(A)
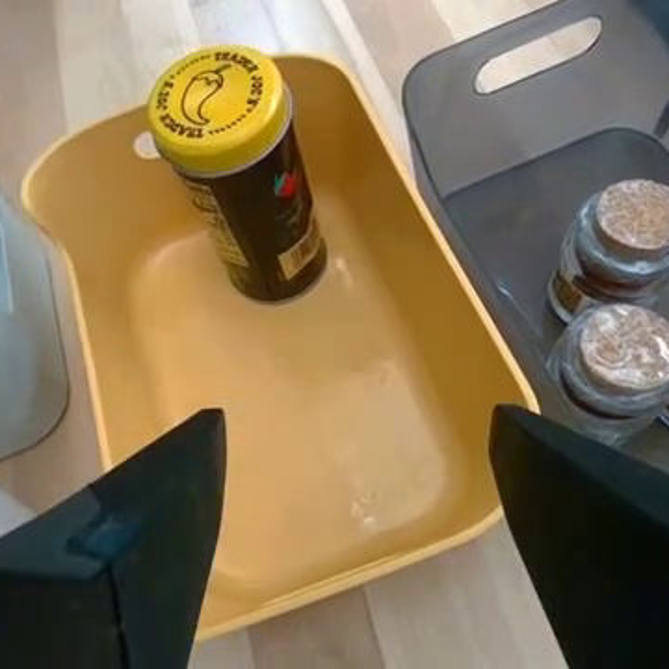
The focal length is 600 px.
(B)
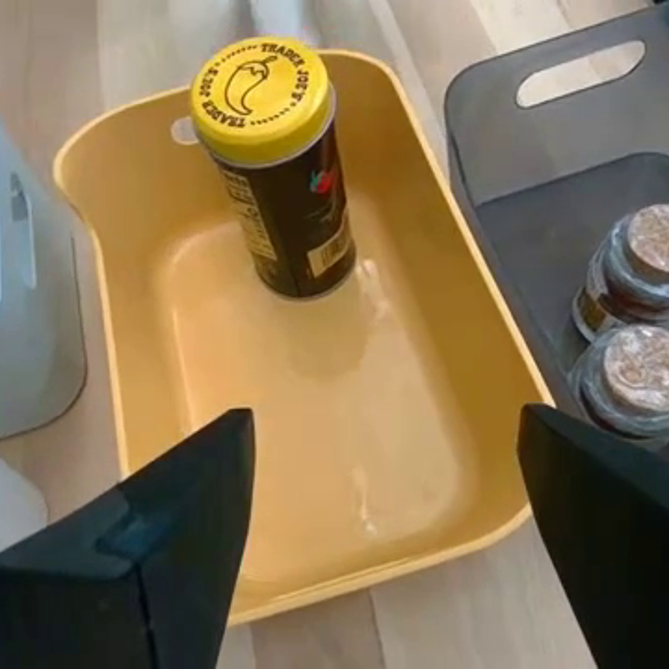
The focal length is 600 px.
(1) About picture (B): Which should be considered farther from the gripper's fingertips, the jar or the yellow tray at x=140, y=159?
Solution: yellow tray
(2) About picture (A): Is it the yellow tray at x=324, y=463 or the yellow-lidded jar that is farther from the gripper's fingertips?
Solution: yellow tray
